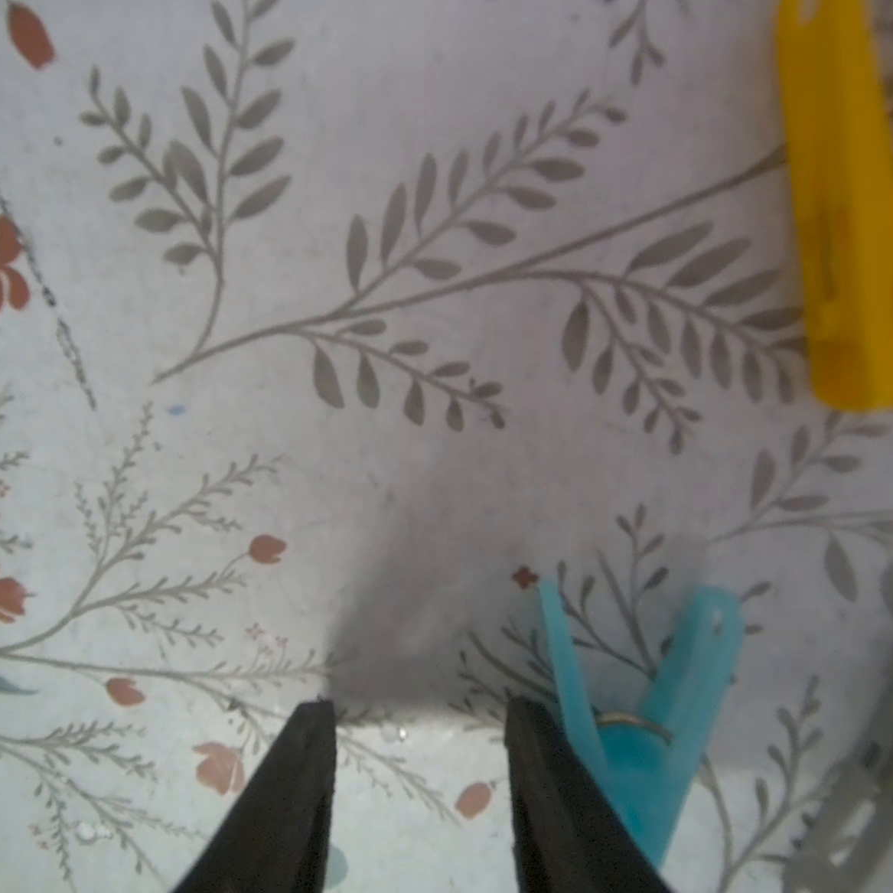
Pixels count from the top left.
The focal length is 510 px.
Determine if the teal peg near (x=634, y=749) is positioned left of the end effector.
no
If I'm looking through this camera, how far away is the teal peg near (x=634, y=749)? Tell me briefly.
Around 9.1 centimetres.
